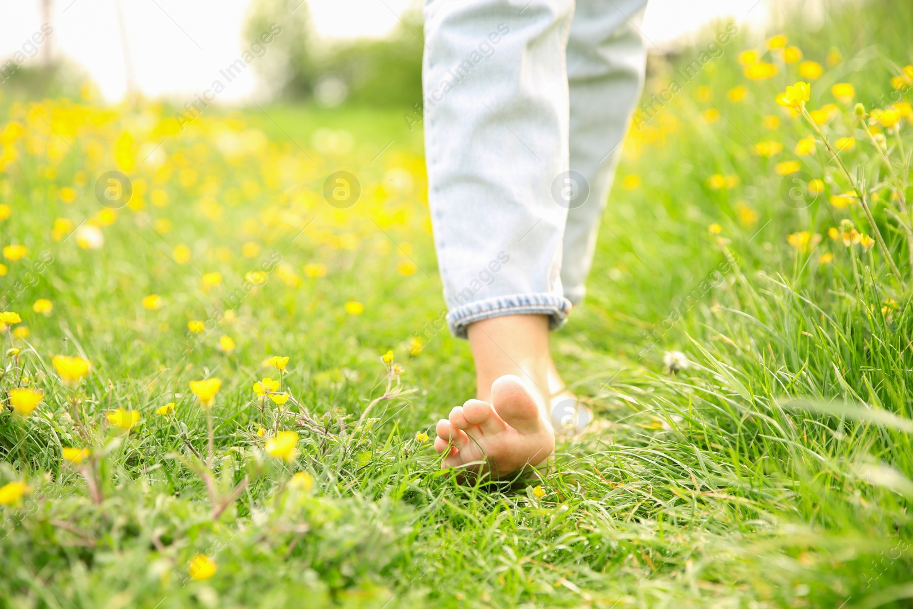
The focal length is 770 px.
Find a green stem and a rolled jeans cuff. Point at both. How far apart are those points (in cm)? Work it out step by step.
Green stem: at (858, 194), depth ≈ 96.9 cm
Rolled jeans cuff: at (509, 309), depth ≈ 95.3 cm
Gap in the image plane ≈ 46.4 cm
Depth gap = 96.9 - 95.3 = 1.6 cm
Straight-line distance = √(gap in the image plane² + depth gap²) = √(46.4² + 1.6²) = 46.4 cm
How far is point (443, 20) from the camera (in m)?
0.94
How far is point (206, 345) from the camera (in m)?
1.25
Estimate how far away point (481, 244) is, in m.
0.95
